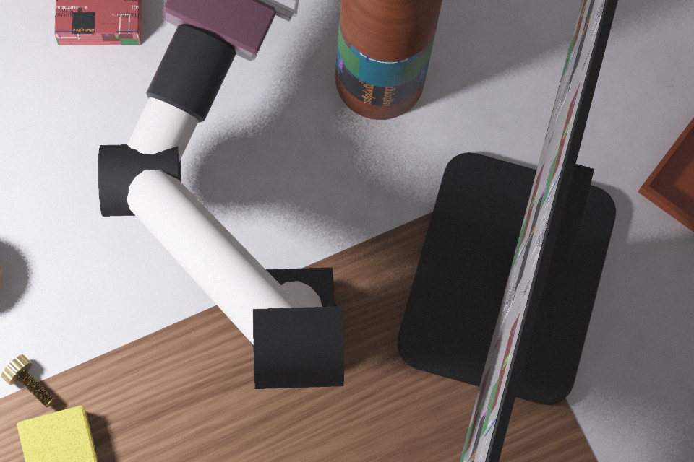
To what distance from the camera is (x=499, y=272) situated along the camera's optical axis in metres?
1.678

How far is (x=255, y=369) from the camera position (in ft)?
4.499

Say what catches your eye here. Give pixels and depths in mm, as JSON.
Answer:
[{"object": "monitor", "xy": [485, 253], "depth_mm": 1682}]

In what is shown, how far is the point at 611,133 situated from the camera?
5.681 feet

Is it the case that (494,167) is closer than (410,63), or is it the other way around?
(410,63)

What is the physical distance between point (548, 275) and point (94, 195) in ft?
1.475

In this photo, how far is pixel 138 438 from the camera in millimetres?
1632

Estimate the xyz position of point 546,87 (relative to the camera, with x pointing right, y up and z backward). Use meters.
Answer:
(0.196, 0.141, -1.743)

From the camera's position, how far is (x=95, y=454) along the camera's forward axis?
5.277ft

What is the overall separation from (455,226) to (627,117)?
0.208 metres

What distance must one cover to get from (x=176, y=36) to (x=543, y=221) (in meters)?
0.440

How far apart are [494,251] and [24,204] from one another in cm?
45.0

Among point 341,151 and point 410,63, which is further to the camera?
point 341,151

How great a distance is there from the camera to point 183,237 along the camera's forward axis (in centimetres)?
149.0

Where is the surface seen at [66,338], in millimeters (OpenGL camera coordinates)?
(-262, -100, -1657)

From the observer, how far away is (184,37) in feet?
5.169

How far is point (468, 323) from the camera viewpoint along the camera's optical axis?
1.663 m
